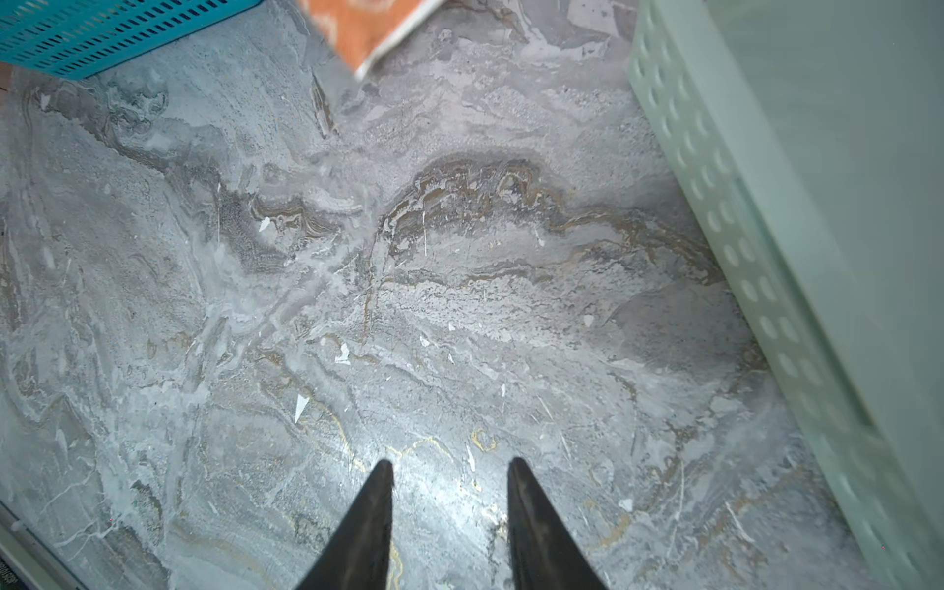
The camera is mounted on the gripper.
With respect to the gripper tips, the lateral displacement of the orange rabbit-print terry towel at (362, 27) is 6 cm to the left.
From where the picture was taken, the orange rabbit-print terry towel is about 23 cm away.
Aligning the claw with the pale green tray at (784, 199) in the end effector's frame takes 9 cm to the right and 7 cm up.
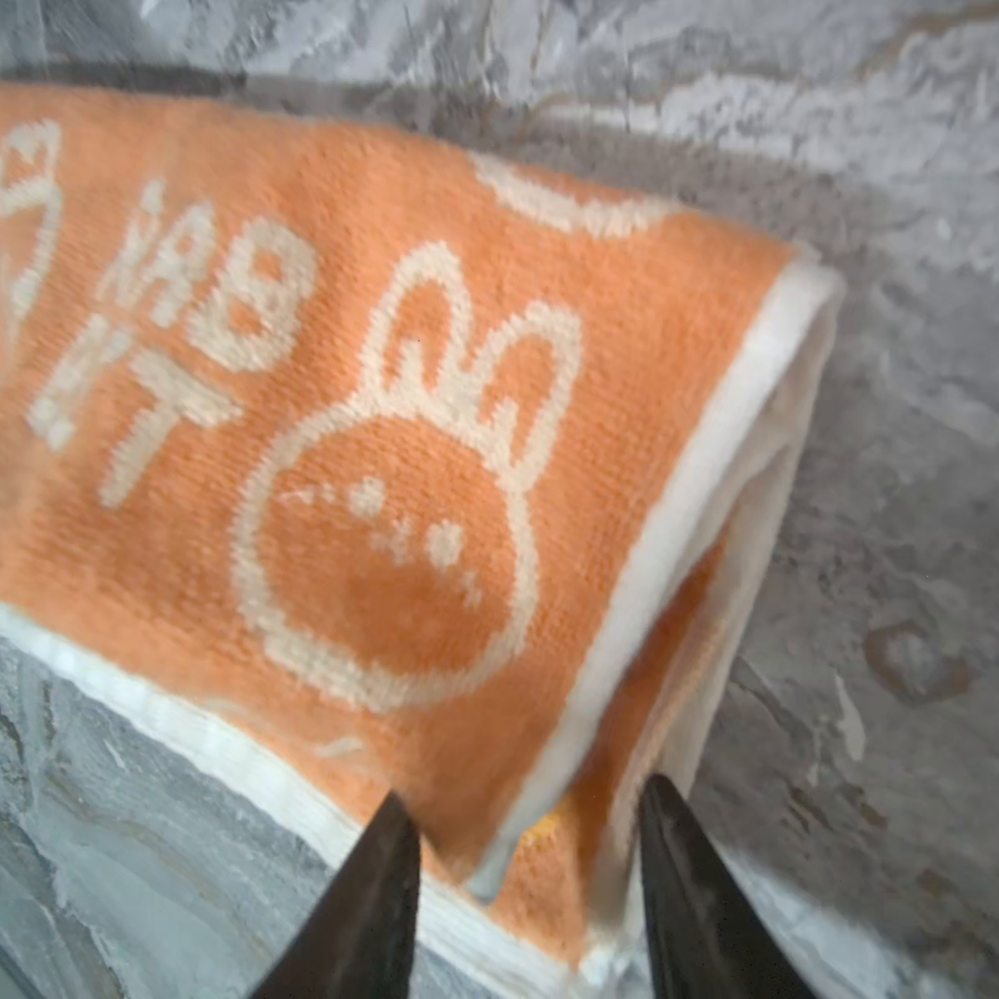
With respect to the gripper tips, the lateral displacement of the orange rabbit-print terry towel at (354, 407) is 3 cm to the left.
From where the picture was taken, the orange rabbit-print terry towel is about 9 cm away.
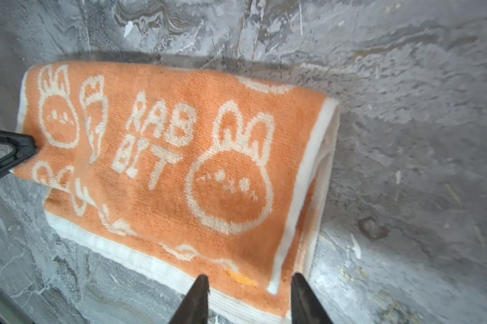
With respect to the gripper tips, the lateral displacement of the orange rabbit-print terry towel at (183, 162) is 4 cm to the left.
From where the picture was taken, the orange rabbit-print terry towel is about 13 cm away.
